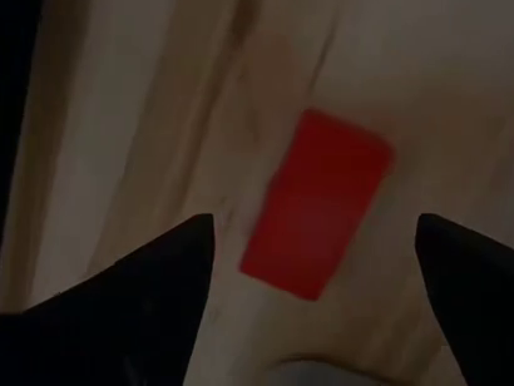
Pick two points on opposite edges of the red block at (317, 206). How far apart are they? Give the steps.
True size ~ 3.2 cm
Endpoints: (270, 185), (358, 225)
Size in the image = sqrt((358 - 270)**2 + (225 - 185)**2) = 97 px
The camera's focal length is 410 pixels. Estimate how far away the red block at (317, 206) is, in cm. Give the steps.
Distance from the camera = focal length * true size / size in the image = 410 * 3.2 / 97 = 13.5 cm
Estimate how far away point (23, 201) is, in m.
0.162
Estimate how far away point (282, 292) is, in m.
0.159
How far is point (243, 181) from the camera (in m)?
0.147
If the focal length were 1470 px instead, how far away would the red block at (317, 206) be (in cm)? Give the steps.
Distance from the camera = focal length * true size / size in the image = 1470 * 3.2 / 97 = 48.5 cm
